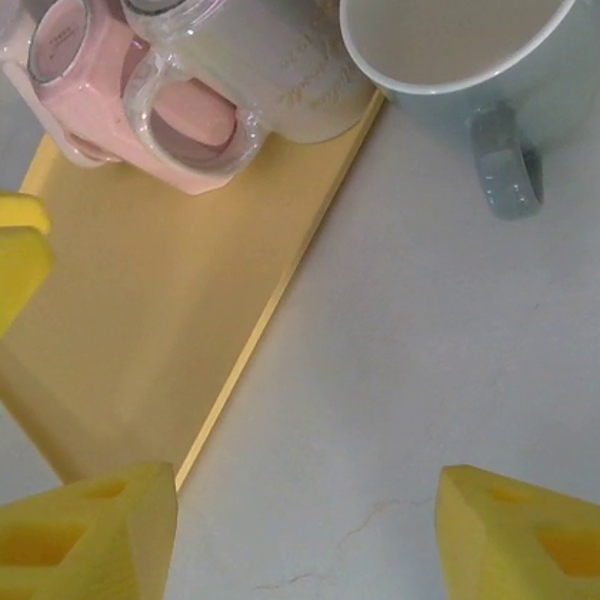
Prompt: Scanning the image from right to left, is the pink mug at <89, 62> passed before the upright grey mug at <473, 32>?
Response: no

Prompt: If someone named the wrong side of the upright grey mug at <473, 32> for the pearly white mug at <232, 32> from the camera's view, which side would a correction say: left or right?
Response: left

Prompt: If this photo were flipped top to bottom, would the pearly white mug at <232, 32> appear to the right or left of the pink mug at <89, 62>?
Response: right

